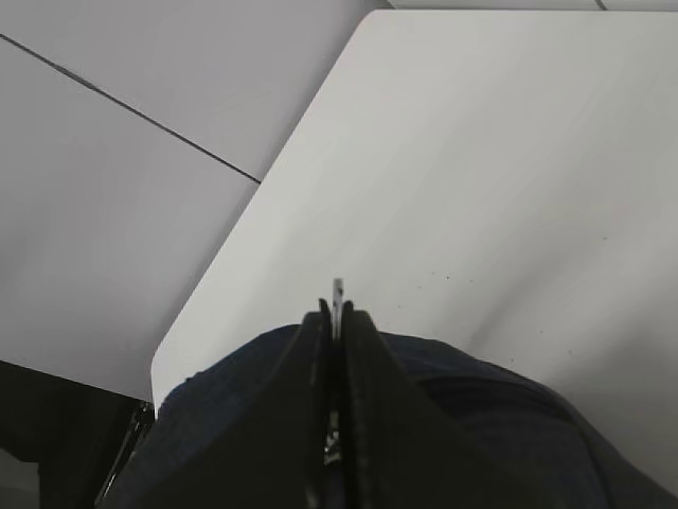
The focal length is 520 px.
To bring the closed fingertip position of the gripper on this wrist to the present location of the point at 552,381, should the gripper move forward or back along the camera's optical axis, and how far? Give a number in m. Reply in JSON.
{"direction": "forward", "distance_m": 0.164}

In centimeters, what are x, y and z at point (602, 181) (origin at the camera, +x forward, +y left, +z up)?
(31.5, -15.7, 3.2)

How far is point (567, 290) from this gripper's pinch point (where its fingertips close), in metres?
0.223

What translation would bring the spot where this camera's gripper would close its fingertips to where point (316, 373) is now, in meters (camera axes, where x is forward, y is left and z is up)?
(-0.032, 0.003, 0.002)

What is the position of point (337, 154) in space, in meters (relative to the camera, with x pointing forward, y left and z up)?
(0.626, 0.005, 0.098)

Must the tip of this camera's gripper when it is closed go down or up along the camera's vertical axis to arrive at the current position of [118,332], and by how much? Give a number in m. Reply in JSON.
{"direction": "down", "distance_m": 0.124}

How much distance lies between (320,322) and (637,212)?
24.8 centimetres

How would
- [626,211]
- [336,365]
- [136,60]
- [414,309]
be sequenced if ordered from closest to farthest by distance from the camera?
[336,365], [626,211], [414,309], [136,60]

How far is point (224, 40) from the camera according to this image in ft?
2.256

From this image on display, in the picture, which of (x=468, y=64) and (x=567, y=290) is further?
(x=468, y=64)

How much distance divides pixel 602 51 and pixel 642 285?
0.593ft

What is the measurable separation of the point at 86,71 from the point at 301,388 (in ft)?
2.212

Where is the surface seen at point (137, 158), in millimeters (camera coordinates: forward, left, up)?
(709, 277, 104)

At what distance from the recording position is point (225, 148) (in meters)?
0.747

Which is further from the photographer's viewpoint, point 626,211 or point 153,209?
point 153,209

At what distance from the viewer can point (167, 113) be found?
0.698 metres

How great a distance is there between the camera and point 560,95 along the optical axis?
0.375m

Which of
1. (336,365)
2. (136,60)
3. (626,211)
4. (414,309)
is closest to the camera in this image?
(336,365)

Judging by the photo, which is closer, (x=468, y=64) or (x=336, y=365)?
(x=336, y=365)

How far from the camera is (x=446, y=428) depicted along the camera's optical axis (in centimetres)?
7.3

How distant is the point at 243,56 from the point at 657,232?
0.575 metres

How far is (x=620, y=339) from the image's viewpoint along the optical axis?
0.266 m

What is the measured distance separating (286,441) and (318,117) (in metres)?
0.685

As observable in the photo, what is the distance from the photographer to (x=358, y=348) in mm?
97

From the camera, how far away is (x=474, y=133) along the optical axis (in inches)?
17.09

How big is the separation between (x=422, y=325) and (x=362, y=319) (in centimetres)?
28.2

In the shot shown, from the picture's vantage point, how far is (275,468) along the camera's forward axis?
0.064 metres
